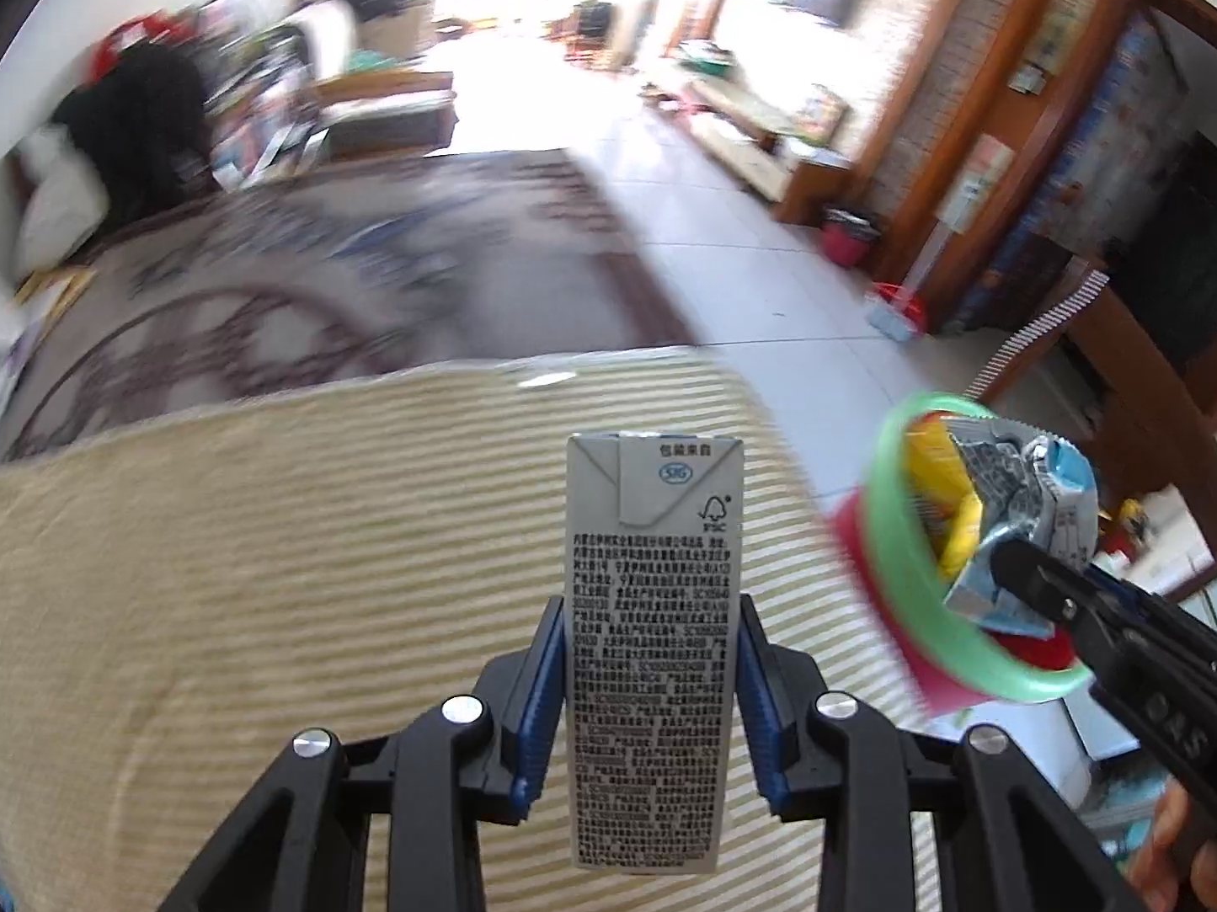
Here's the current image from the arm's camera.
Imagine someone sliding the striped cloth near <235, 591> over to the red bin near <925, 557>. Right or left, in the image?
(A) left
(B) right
B
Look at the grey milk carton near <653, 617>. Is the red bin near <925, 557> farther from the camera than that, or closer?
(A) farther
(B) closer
A
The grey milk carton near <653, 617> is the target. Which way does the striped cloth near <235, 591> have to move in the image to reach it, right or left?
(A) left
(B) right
B
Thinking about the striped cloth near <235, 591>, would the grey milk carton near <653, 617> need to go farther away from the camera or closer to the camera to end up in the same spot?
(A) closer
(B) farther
B
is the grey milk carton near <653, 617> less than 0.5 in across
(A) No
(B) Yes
A
